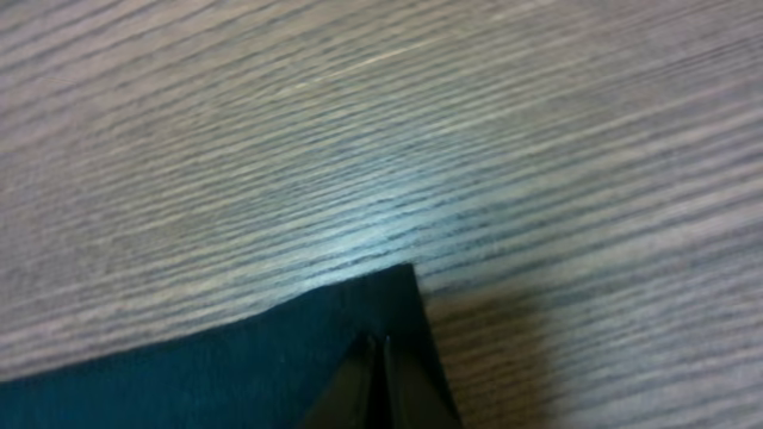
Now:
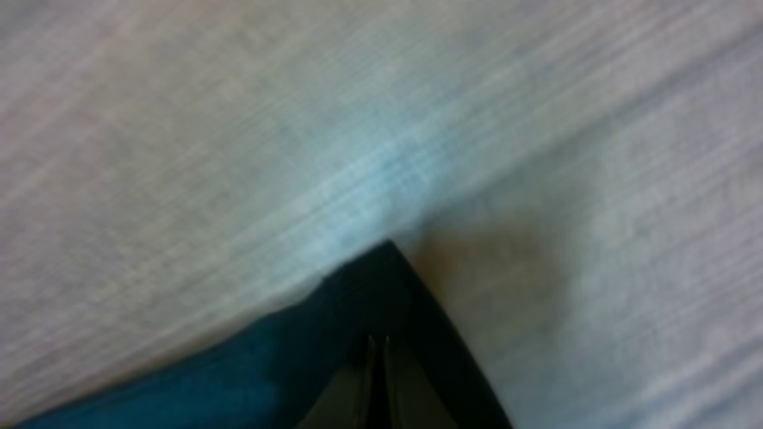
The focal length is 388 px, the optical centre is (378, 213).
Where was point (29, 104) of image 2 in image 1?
[61, 53]
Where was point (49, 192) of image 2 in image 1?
[43, 153]
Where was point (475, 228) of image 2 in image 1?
[566, 335]
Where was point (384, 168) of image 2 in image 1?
[459, 227]
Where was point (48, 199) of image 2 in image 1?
[38, 161]
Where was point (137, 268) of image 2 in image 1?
[111, 272]
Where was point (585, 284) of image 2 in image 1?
out of view
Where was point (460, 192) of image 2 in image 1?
[554, 282]
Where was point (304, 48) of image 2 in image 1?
[393, 65]
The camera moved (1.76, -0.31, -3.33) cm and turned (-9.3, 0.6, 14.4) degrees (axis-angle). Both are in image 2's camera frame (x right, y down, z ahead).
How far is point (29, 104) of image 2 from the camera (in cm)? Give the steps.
Same point in image 1: (61, 53)
Lens distortion: small
With the camera's turn undone = (61, 53) rotated by (9.3, -0.6, -14.4) degrees = (-8, 67)
Parallax in x = -8 - 29 = -37 px
Pixels from centre = -8 - 378 = -386 px
Depth = (focal length · move right - pixels from centre · move ahead) / parallax = (388 · 1.76 - (-386) · (-3.33)) / (-37) = (682.88 - 1285.38) / (-37) = -602.5 / (-37) = 16.3 cm
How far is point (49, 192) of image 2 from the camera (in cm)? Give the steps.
Same point in image 1: (43, 153)
Lens distortion: small
With the camera's turn undone = (43, 153) rotated by (9.3, -0.6, -14.4) degrees = (16, 176)
Parallax in x = 16 - 49 = -33 px
Pixels from centre = 16 - 378 = -362 px
Depth = (focal length · move right - pixels from centre · move ahead) / parallax = (388 · 1.76 - (-362) · (-3.33)) / (-33) = (682.88 - 1205.46) / (-33) = -522.58 / (-33) = 15.8 cm
